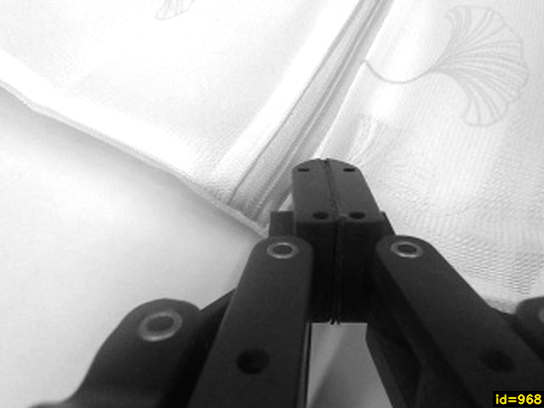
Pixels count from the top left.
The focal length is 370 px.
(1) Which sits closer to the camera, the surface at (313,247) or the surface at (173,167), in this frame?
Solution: The surface at (313,247)
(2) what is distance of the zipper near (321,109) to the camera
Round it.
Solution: 12 centimeters
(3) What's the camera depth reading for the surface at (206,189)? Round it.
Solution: 11 centimeters
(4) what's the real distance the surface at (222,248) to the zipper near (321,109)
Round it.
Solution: 6 centimeters
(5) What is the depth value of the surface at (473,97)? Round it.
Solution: 12 centimeters
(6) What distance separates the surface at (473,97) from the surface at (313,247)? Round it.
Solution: 9 centimeters
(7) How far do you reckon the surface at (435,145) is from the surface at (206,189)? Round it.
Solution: 8 centimeters
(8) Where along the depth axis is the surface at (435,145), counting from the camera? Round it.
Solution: 12 centimeters
